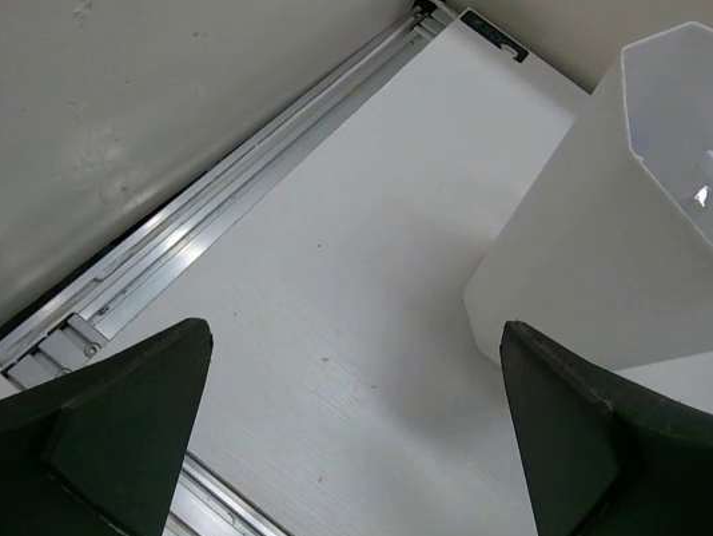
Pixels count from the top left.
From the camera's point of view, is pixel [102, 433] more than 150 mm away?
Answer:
No
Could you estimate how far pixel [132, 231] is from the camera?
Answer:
536 mm
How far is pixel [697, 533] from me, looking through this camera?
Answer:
60 mm
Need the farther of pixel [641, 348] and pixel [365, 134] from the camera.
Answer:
Pixel [365, 134]
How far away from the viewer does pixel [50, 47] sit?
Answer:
309 mm
